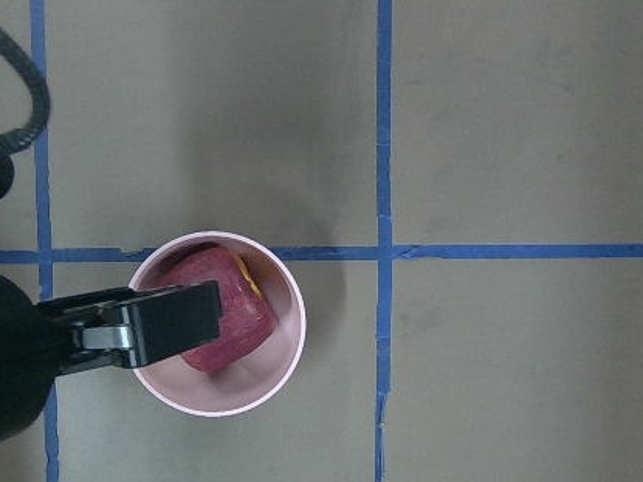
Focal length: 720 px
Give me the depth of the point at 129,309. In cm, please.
Approximately 31.0 cm
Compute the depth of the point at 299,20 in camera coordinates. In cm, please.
Approximately 50.3 cm
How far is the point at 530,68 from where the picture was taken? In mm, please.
Approximately 507 mm
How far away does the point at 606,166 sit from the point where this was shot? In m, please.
Approximately 0.511 m
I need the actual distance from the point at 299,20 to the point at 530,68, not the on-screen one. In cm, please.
Approximately 16.2 cm
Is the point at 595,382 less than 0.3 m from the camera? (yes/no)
No
